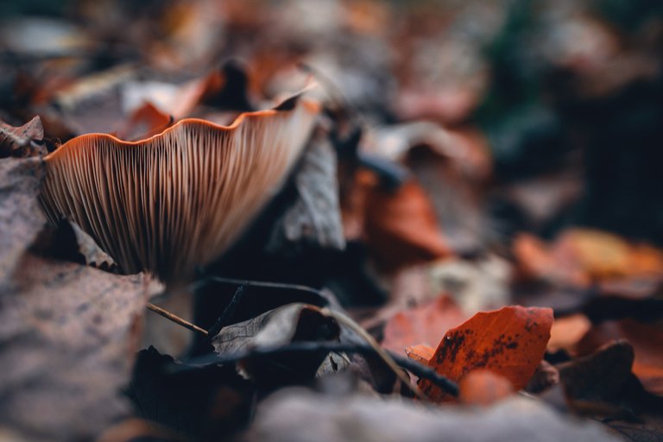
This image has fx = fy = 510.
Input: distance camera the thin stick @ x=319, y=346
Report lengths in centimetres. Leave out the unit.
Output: 11.6
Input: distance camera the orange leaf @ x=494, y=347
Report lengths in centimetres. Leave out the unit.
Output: 13.6
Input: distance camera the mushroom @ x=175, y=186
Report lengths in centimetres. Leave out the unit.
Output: 14.6
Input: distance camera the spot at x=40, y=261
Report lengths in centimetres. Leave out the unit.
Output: 11.3
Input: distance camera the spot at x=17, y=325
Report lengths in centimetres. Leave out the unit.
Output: 10.1
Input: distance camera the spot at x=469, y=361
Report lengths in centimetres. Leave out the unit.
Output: 13.6
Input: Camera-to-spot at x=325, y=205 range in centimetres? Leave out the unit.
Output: 17.8
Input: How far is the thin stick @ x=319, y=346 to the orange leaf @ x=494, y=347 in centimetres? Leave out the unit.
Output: 5.0
